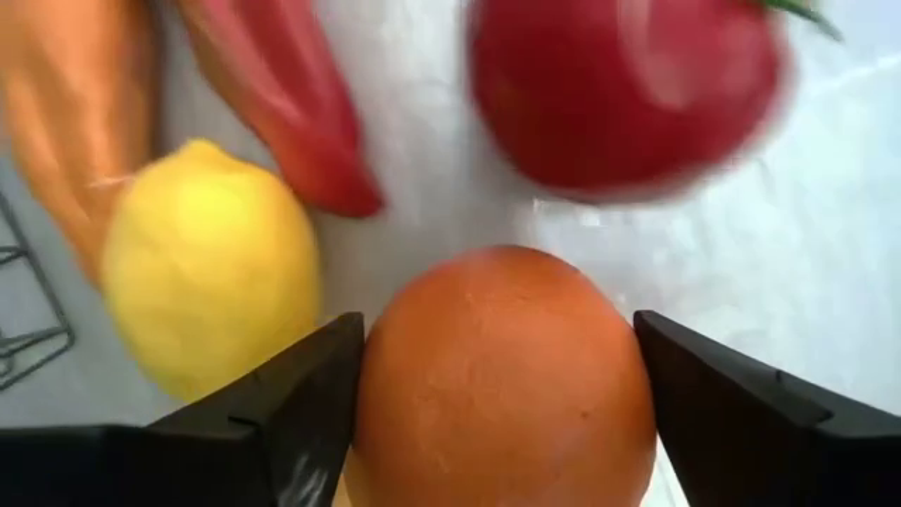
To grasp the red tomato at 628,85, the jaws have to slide right.
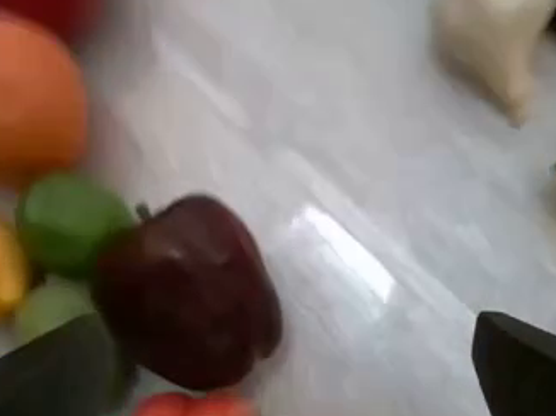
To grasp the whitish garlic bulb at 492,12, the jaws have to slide right.
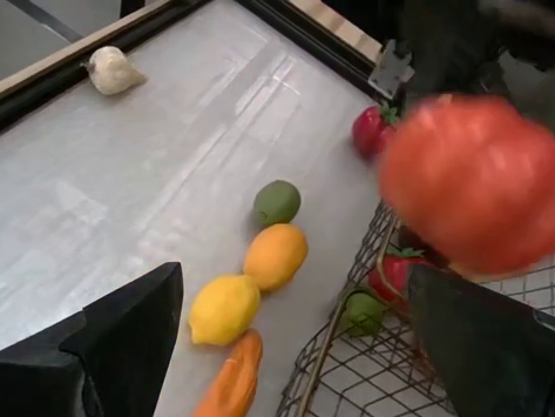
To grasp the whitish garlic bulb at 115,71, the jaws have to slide left.
